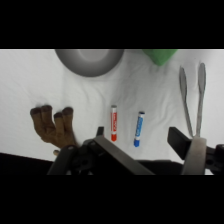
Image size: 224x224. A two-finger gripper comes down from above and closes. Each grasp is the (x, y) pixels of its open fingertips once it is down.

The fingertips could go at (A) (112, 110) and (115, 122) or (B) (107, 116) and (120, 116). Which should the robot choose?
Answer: B

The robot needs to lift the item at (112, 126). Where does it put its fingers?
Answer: [[108, 125], [120, 125]]

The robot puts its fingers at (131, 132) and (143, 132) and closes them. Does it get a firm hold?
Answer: Yes

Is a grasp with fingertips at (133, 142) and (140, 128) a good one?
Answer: No

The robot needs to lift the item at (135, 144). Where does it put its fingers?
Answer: [[132, 128], [143, 130]]

